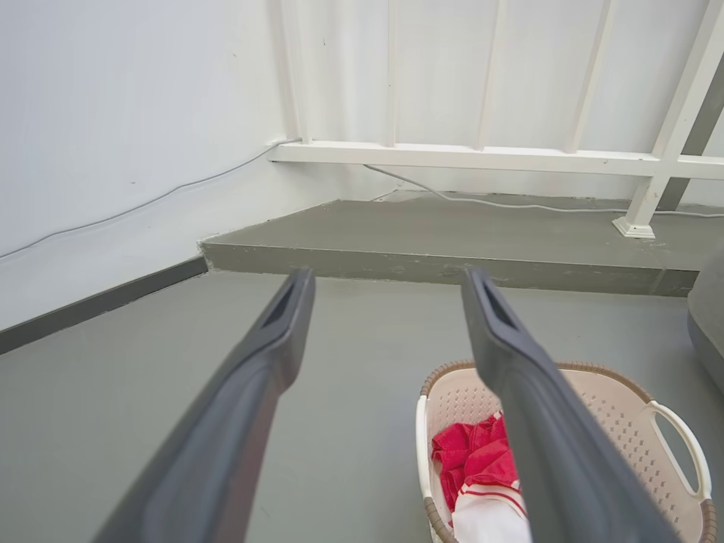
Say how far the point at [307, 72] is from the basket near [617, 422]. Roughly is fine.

It's about 836 mm.

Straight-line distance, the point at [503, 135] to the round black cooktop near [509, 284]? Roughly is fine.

There isn't a round black cooktop in this view.

